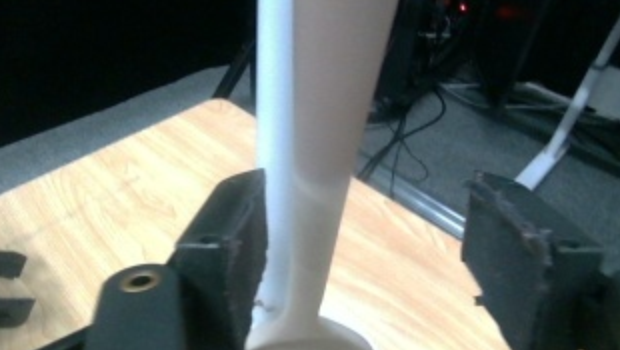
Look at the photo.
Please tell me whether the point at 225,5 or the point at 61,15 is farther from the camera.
point at 225,5
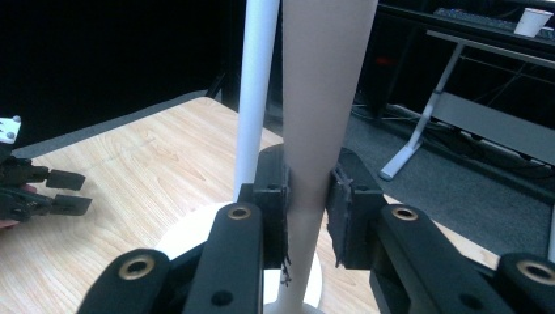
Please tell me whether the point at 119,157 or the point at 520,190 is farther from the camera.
point at 520,190
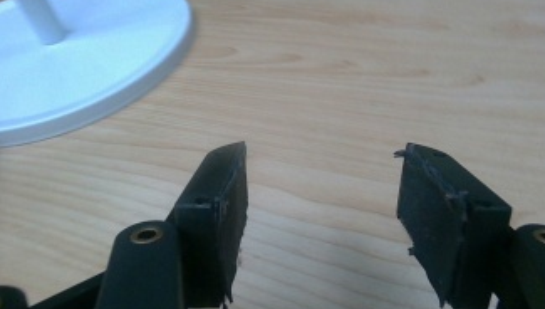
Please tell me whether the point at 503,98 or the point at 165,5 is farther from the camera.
point at 165,5
